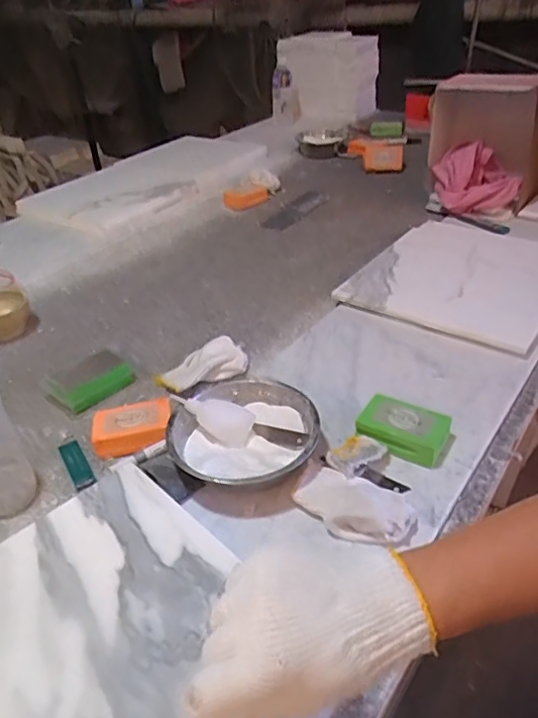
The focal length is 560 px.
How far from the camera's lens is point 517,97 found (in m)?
1.04

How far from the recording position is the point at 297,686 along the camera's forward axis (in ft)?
0.93

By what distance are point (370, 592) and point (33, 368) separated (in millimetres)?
651

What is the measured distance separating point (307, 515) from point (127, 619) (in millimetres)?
195

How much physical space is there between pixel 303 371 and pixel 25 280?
581mm

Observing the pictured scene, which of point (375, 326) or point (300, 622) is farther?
point (375, 326)

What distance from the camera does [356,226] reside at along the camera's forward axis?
1.20 m

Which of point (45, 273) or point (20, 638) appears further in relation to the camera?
point (45, 273)

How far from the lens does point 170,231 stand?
1.20m

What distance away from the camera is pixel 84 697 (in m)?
0.41

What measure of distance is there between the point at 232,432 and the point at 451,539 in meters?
0.34

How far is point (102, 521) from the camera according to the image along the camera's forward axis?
1.758 feet

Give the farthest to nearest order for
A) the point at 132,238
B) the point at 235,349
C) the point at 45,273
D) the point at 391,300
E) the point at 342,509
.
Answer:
the point at 132,238, the point at 45,273, the point at 391,300, the point at 235,349, the point at 342,509

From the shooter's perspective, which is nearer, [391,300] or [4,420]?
[4,420]

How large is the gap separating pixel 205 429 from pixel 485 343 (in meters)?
0.41

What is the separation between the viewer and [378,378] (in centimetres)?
73.9

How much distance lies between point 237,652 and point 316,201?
3.748ft

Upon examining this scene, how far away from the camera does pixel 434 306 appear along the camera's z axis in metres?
0.87

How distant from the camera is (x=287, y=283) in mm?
991

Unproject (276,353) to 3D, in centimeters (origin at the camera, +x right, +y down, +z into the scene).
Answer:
(1.0, -0.7, 81.5)

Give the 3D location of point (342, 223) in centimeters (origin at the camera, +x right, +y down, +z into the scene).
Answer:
(15.7, -28.8, 119.4)

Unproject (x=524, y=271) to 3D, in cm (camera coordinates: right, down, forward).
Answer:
(42.0, -14.4, 92.1)

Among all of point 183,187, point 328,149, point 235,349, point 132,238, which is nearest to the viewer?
point 235,349
